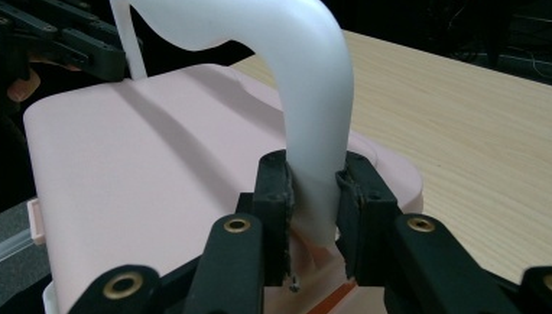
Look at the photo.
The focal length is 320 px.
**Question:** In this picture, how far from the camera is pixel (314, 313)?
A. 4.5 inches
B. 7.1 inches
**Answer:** A. 4.5 inches

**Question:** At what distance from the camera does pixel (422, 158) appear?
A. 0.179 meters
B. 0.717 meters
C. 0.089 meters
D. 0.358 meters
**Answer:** D. 0.358 meters

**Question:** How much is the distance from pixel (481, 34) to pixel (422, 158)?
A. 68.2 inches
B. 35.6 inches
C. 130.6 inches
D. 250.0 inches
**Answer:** A. 68.2 inches

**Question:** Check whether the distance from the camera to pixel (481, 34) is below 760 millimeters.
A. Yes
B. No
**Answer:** B. No

